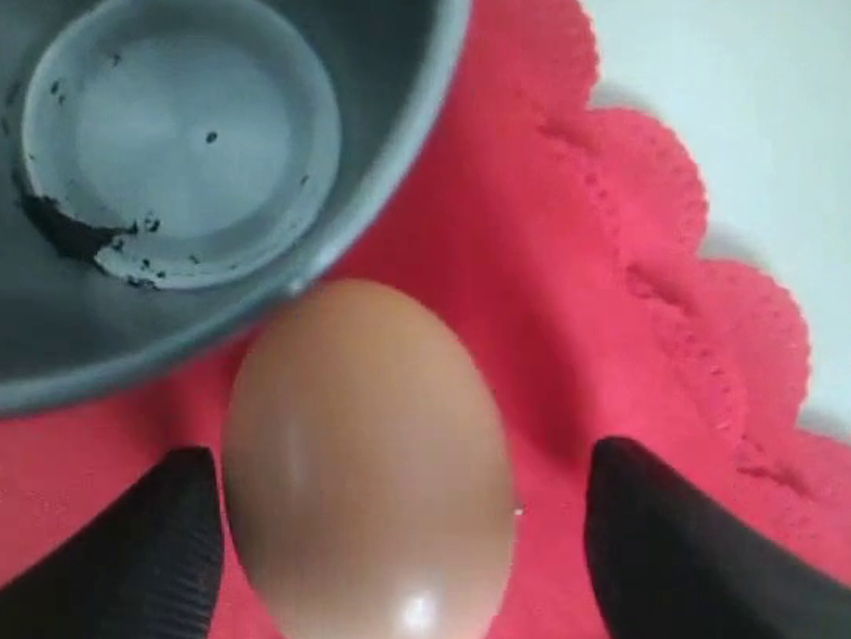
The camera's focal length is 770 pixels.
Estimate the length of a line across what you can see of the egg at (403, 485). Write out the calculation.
Physical span ≈ 4.1 cm
Endpoints: (225, 485), (514, 485)
Apparent span = 514 - 225 = 289 px
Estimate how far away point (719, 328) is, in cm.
14.0
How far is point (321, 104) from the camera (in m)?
0.138
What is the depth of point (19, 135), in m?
0.134
